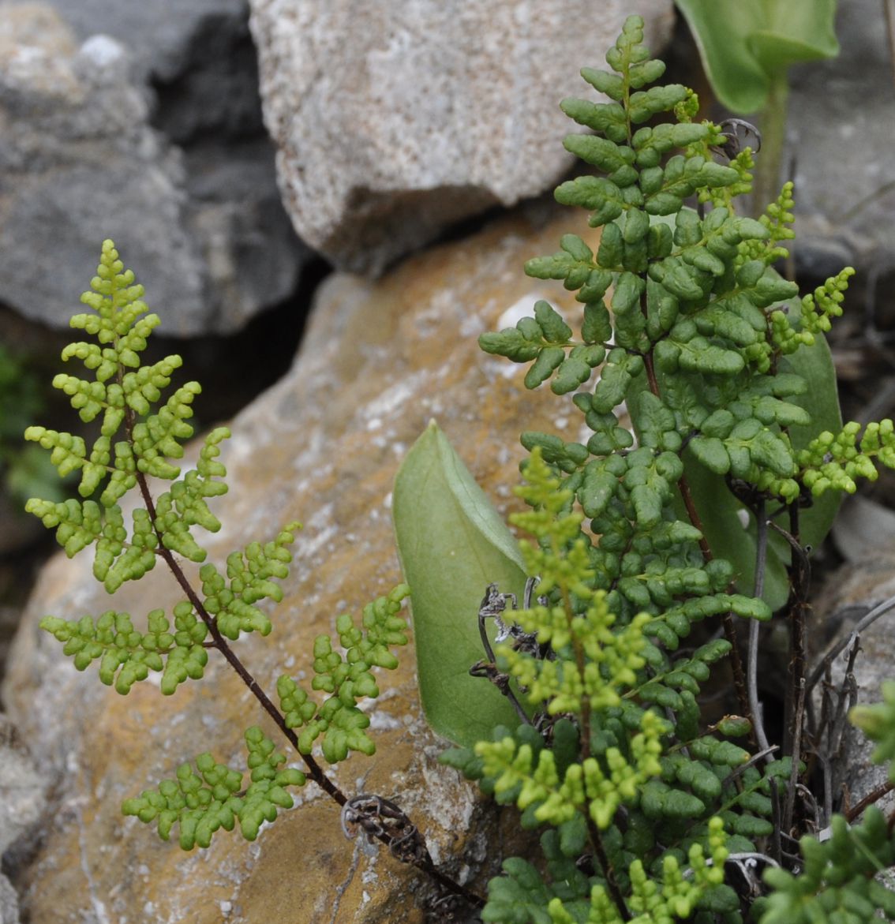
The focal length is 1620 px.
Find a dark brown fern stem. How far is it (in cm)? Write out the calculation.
Position in the image: (266, 701)
Endpoints: (125, 417), (473, 904)
Apparent size = √((473 − 125)² + (904 − 417)²) = 599 px
Actual size ≈ 7.2 cm
Depth = focal length × actual size / apparent size = 1620 × 7.2 / 599 = 19.5 cm
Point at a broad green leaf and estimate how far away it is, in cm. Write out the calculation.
Position in the image: (451, 584)
Endpoints: (434, 423), (469, 745)
Apparent size = √((469 − 434)² + (745 − 423)²) = 324 px
Actual size ≈ 4.1 cm
Depth = focal length × actual size / apparent size = 1620 × 4.1 / 324 = 20.5 cm
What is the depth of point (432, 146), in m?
0.271
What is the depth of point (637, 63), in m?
0.189
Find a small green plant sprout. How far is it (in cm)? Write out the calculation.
Position in the image: (205, 605)
Endpoints: (71, 323), (473, 901)
Apparent size = √((473 − 71)² + (901 − 323)²) = 704 px
Actual size ≈ 8.3 cm
Depth = focal length × actual size / apparent size = 1620 × 8.3 / 704 = 19.1 cm
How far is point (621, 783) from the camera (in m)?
0.167
